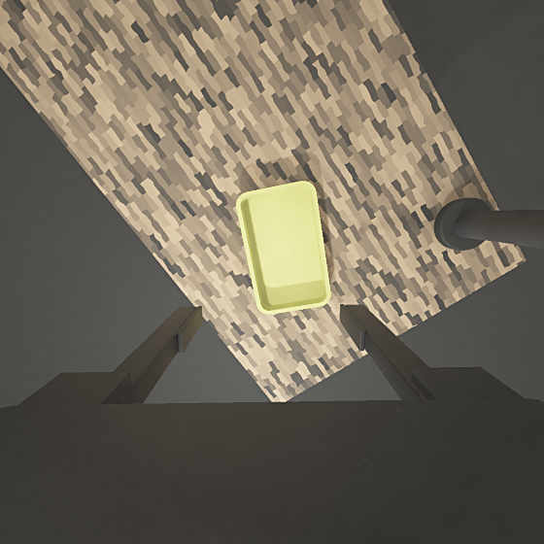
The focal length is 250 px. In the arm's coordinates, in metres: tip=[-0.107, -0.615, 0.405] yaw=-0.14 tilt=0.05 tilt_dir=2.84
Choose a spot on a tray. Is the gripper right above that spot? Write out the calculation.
Tray: pixel (285, 247)
Spot straight below the gripper: (278, 251)
Gap right in the picture ≈ 0.013 m
Gap up in the picture ≈ 0.008 m
Picture right, in the arm's axes = (cos(yaw), sin(yaw)) = (cos(-0.14), sin(-0.14)) = (0.990, -0.140)
Picture up, in the arm's axes = (-sin(yaw), cos(yaw)) = (0.140, 0.990)
Move = gap right · picture right + gap up · picture up = 0.013 · (0.990, -0.140) + 0.008 · (0.140, 0.990) = (0.014, 0.006) m
New position = tip + move = (-0.107, -0.615) + (0.014, 0.006) = (-0.093, -0.609) m
Distance to move = √(0.014² + 0.006²) = 0.015 m
Lined up (within 0.02 m)? 0.015 < 0.02, so yes
